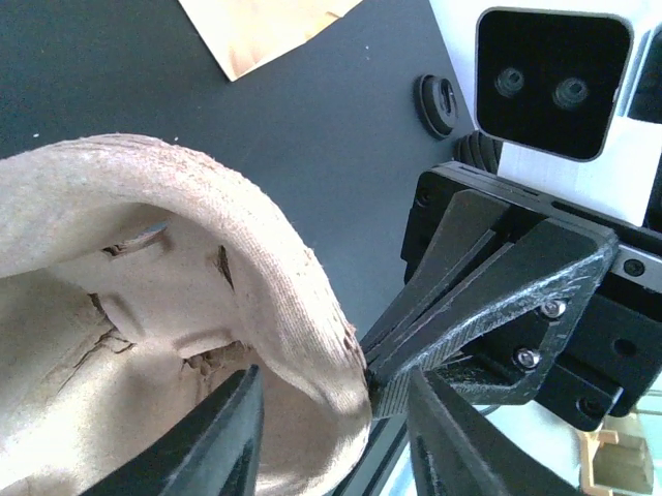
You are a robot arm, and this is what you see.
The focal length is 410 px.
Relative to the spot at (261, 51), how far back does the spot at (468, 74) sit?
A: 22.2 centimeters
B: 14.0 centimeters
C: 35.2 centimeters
C: 35.2 centimeters
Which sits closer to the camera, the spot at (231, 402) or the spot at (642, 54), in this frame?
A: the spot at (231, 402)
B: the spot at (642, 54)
A: the spot at (231, 402)
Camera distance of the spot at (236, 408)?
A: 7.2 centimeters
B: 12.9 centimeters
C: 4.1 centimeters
A: 7.2 centimeters
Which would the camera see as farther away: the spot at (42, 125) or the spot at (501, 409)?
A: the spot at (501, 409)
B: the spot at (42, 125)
A: the spot at (501, 409)
